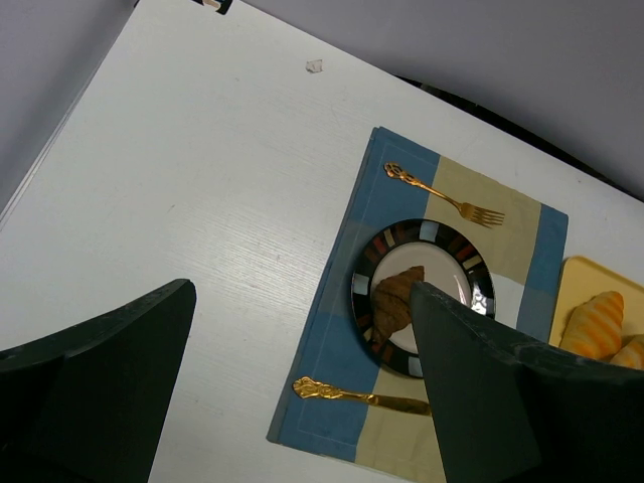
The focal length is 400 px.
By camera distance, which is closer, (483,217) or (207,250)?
(207,250)

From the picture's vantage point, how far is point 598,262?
66.6 centimetres

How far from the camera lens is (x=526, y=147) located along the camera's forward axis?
679 mm

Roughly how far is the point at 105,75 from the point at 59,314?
0.32 metres

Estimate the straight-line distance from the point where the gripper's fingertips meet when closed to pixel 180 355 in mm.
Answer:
49

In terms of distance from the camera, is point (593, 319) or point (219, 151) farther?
point (593, 319)

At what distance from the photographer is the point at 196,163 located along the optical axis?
53.9cm

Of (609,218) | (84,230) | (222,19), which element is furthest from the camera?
(609,218)

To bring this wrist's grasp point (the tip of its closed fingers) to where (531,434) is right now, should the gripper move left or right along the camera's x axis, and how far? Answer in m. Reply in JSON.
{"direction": "right", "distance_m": 0.041}

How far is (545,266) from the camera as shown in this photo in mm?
635

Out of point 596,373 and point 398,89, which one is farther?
point 398,89

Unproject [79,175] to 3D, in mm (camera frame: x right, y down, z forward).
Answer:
(-300, -89, 502)

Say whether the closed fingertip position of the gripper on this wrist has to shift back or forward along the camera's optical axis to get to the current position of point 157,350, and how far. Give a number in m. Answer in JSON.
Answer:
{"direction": "back", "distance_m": 0.031}

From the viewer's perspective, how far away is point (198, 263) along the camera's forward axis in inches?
20.19

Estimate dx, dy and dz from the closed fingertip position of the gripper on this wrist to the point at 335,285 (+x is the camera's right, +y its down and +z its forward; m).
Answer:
(0.035, 0.038, 0.397)

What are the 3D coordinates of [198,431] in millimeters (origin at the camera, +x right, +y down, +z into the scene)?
(-139, 224, 473)

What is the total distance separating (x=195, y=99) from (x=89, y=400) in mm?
544

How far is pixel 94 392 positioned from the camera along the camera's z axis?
8.6 centimetres

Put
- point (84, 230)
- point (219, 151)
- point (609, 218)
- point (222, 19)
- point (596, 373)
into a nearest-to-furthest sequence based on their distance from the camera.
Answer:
point (596, 373)
point (84, 230)
point (219, 151)
point (222, 19)
point (609, 218)

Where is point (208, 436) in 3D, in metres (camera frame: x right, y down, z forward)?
(-0.128, 0.231, 0.474)

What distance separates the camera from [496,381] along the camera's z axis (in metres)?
0.08

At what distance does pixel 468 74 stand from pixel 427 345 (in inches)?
24.35

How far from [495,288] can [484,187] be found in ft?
0.54

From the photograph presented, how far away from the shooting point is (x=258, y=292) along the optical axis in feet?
1.72

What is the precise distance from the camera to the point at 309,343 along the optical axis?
1.717 feet

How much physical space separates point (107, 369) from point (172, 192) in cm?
46.5

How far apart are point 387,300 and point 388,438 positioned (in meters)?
0.18
